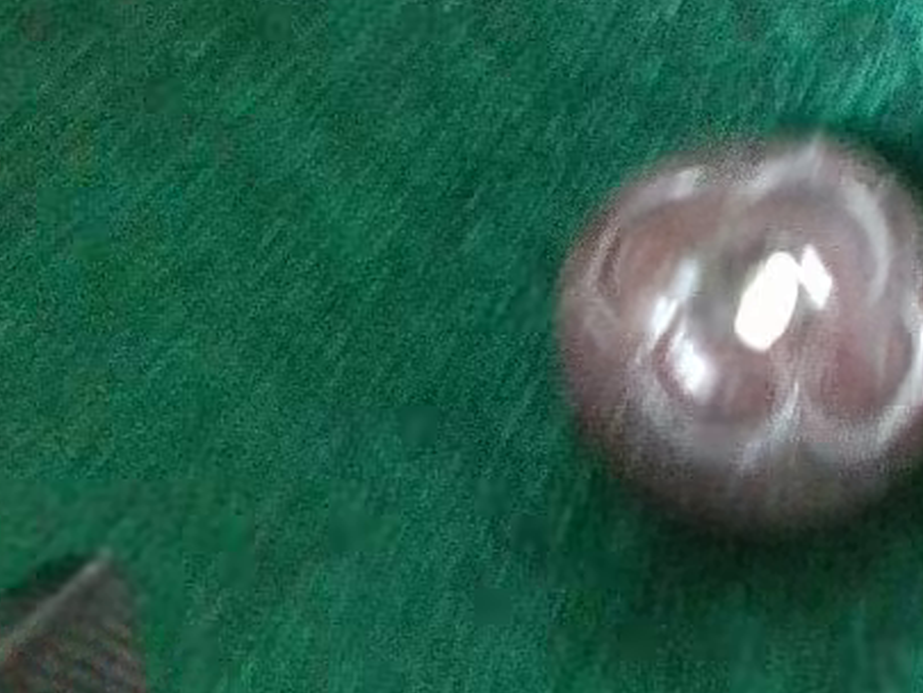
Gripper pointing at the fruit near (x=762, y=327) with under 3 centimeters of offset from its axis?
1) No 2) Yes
2
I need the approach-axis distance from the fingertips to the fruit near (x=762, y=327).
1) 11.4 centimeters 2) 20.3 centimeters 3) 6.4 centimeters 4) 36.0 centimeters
3
